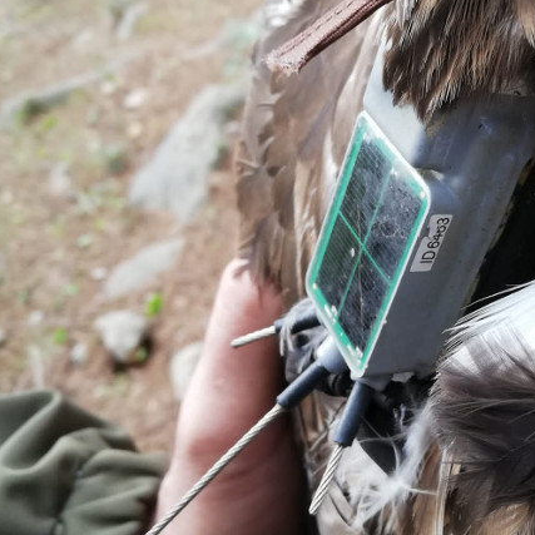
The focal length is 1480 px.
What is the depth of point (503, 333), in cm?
32.2
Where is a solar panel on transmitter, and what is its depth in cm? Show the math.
Position in the image: (365, 241)
Endpoints: (355, 371), (385, 138)
Size in the image = sqrt((385 - 355)^2 + (371 - 138)^2) = 235 px
Actual size: about 5.3 cm
Depth = focal length * actual size / size in the image = 1480 * 5.3 / 235 = 33.4 cm
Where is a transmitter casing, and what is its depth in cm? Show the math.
Position in the image: (415, 224)
Endpoints: (350, 370), (477, 99)
Size in the image = sqrt((477 - 350)^2 + (370 - 99)^2) = 299 px
Actual size: about 6.6 cm
Depth = focal length * actual size / size in the image = 1480 * 6.6 / 299 = 32.7 cm
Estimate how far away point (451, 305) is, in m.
0.330
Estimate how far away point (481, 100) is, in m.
0.314
